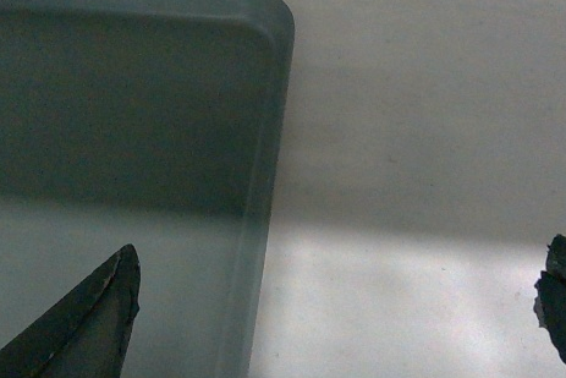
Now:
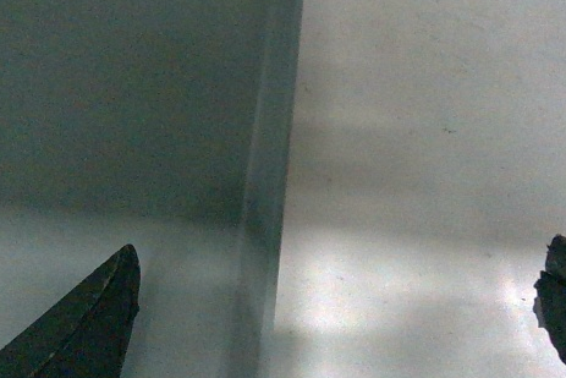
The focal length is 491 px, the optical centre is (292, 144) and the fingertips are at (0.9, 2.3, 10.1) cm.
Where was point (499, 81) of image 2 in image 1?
[429, 128]
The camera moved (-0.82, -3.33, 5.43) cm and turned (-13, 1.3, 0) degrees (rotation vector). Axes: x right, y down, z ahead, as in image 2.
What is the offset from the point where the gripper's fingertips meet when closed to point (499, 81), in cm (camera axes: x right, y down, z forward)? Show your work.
Same point in image 1: (429, 128)
Lens distortion: small
Without the rotation = (429, 128) rotated by (13, -1.3, 0) degrees = (421, 14)
Parallax in x = 421 - 499 = -78 px
Pixels from centre = 421 - 292 = 129 px
Depth = (focal length × move right - pixels from centre × move ahead) / parallax = (491 × (-0.82) - 129 × 5.43) / (-78) = (-402.62 - 700.47) / (-78) = -1103.09 / (-78) = 14.1 cm
Right of the camera = (x - centre x) × depth / focal length = (499 - 292) × 14.1 / 491 = 5.9 cm
Down from the camera = (y - centre y) × depth / focal length = (81 - 144) × 14.1 / 491 = -1.8 cm
From the fingertips = (right, down, depth) - fingertips = (5.9, -1.8, 14.1) - (0.9, 2.3, 10.1) = (5.0, -4.1, 4.0) cm
Would closing now pinch that exact spot? no
